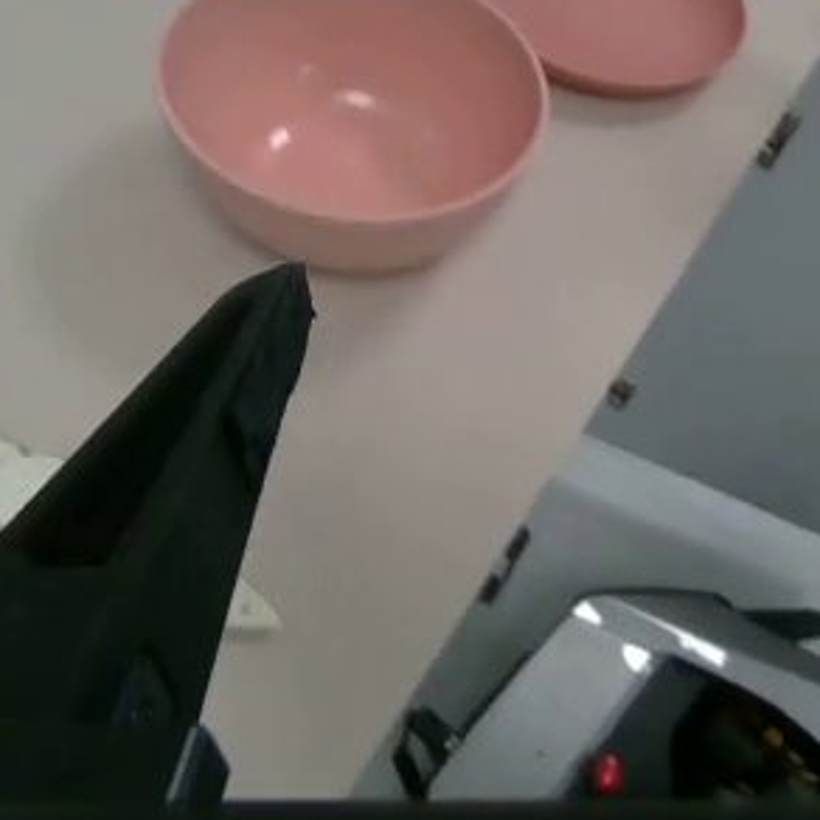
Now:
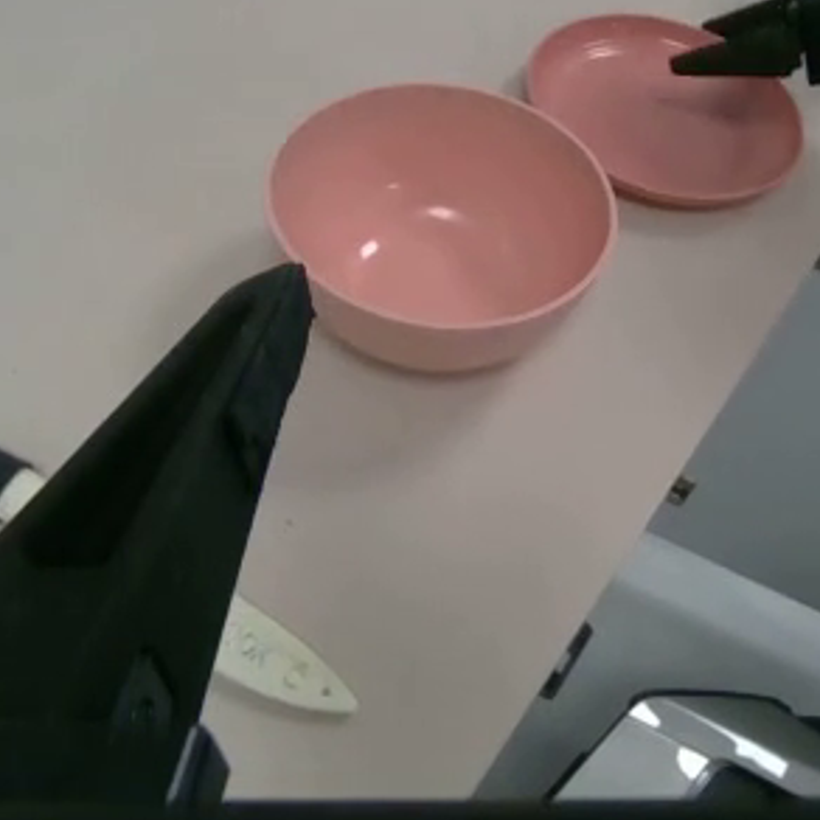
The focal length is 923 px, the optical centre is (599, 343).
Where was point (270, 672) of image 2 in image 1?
hidden
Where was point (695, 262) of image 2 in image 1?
[632, 153]
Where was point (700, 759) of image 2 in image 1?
[644, 654]
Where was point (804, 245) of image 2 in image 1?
[744, 137]
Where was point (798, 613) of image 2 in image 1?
[738, 510]
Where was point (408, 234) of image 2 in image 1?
[322, 121]
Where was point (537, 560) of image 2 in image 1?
[469, 467]
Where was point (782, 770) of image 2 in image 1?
[722, 661]
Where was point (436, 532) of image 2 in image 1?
[361, 440]
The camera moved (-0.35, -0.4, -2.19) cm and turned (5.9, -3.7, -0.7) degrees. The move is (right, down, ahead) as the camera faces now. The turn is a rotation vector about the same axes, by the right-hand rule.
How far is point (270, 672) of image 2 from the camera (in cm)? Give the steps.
Same point in image 1: hidden, so can't triangulate
Depth ≈ 32.3 cm
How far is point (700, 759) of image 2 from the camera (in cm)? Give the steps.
Same point in image 1: (644, 654)
Lens distortion: small
With the camera's turn undone = (644, 654) rotated by (-5.9, 3.7, 0.7) degrees = (703, 767)
Parallax in y = 767 − 759 = 8 px, too small to triangulate
Depth ≈ 89.5 cm
